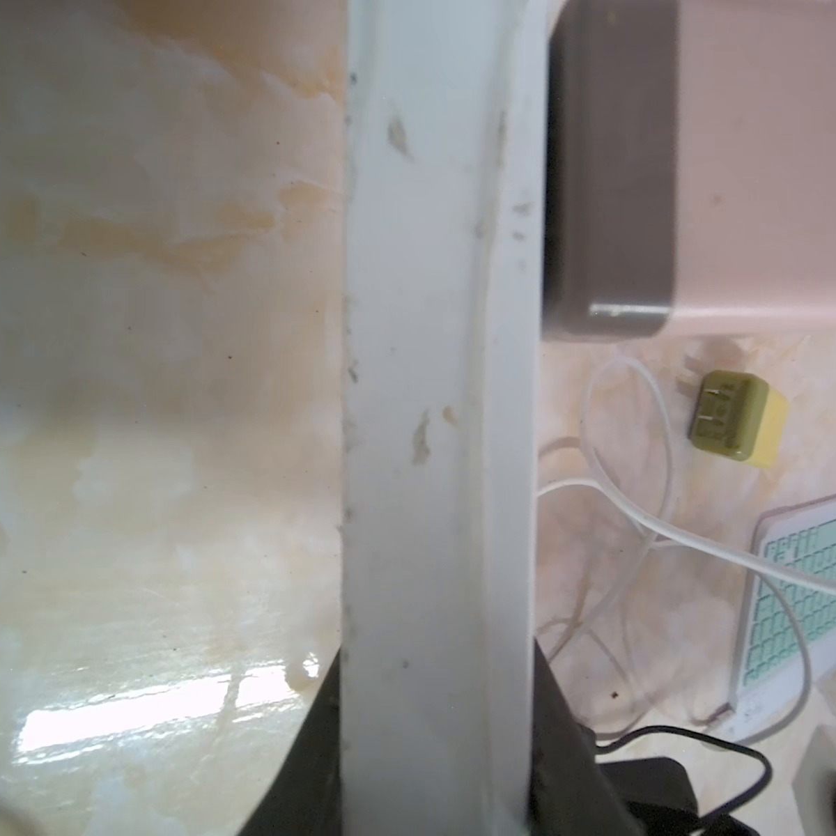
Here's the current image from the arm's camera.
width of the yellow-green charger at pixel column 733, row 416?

4.9 centimeters

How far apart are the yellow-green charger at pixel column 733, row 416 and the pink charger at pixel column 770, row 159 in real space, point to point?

21.3 centimeters

